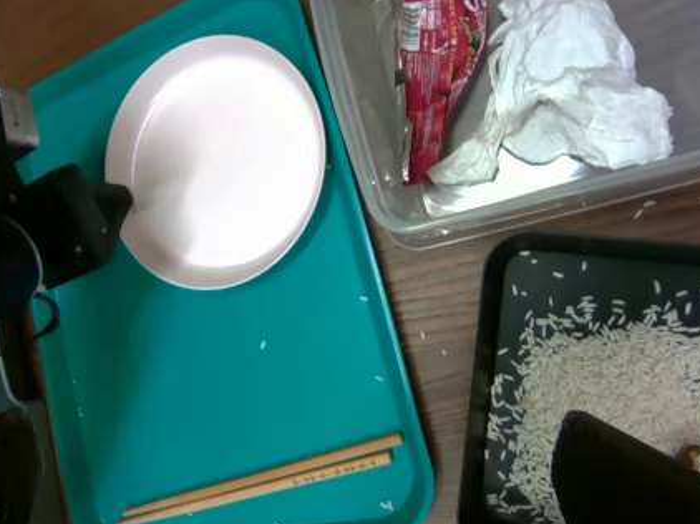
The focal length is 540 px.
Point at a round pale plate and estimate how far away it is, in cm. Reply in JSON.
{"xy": [216, 146], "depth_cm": 41.2}
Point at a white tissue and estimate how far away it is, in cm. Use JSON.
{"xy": [569, 108], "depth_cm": 29.6}
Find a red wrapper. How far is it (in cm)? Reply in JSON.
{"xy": [443, 4], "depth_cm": 33.0}
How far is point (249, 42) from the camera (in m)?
0.39
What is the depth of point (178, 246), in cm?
41.4
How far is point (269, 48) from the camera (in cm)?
38.4
